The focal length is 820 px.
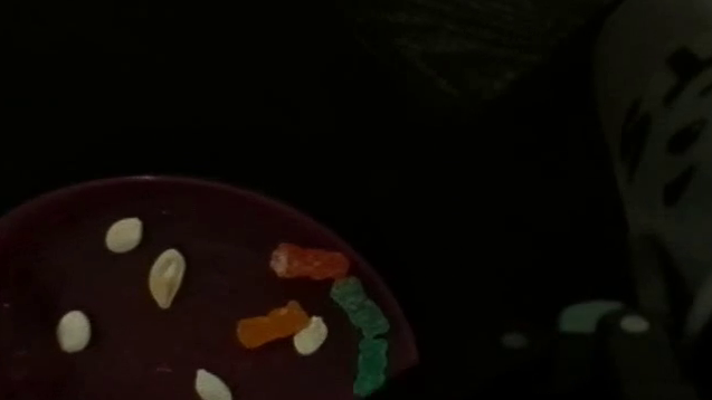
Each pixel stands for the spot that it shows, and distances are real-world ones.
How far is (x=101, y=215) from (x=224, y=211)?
45 mm

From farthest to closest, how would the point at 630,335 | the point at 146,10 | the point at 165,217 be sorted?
the point at 165,217
the point at 146,10
the point at 630,335

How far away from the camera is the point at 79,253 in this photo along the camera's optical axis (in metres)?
0.341

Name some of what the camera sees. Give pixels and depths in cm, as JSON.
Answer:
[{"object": "red dish", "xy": [150, 362], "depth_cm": 36.5}]

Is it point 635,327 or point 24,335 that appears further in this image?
point 24,335

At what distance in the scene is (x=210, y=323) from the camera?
0.354 metres

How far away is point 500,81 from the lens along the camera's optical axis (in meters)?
0.300

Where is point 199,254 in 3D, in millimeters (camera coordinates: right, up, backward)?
(-60, -21, -339)

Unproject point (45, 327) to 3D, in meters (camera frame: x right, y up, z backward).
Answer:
(-0.123, -0.052, -0.359)

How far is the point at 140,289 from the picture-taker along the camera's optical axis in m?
0.348

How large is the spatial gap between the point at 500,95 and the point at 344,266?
0.093m

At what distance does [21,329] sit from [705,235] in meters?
0.300

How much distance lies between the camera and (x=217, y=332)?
0.357m

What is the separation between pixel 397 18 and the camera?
0.959ft

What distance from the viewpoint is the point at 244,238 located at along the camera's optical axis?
33.4cm

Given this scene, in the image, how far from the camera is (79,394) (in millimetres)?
375

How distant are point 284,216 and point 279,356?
0.252 ft

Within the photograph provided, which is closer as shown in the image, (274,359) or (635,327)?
(635,327)
